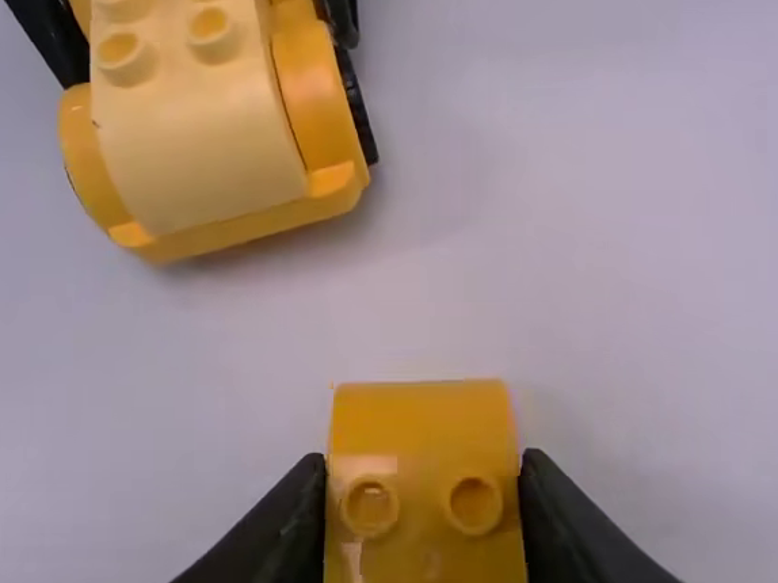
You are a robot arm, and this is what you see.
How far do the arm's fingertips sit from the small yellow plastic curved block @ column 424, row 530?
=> 1.4 centimetres
